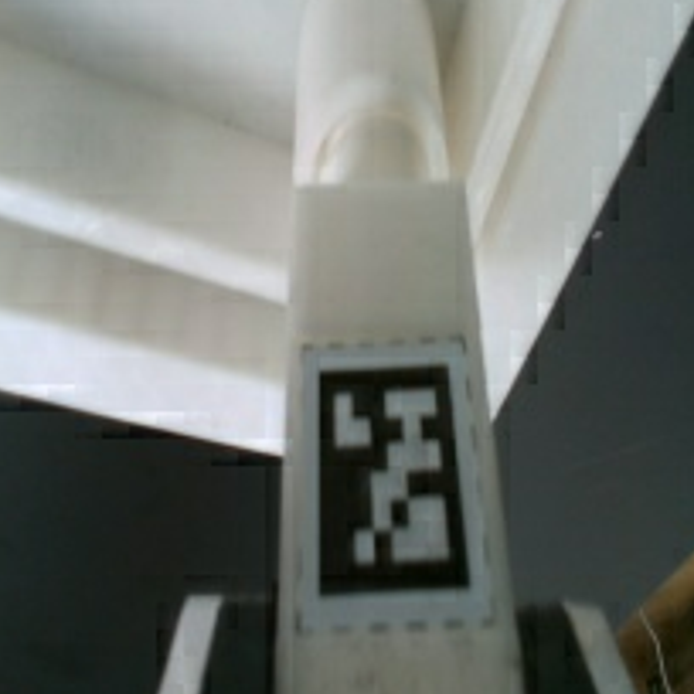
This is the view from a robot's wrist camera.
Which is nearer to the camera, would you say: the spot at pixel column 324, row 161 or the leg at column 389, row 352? The leg at column 389, row 352
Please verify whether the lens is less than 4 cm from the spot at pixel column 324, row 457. No
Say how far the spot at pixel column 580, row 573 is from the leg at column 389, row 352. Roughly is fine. 23 cm
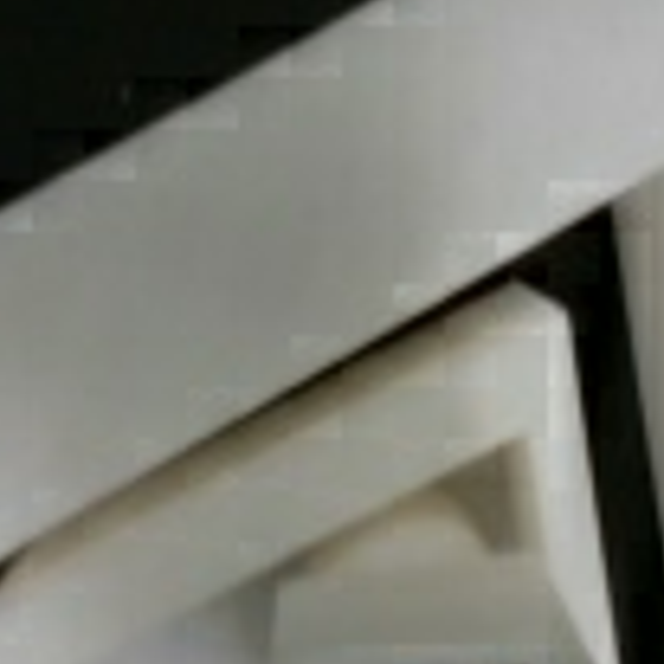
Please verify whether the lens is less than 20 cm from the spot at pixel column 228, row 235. Yes
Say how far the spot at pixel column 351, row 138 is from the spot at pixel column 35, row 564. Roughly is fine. 4 cm
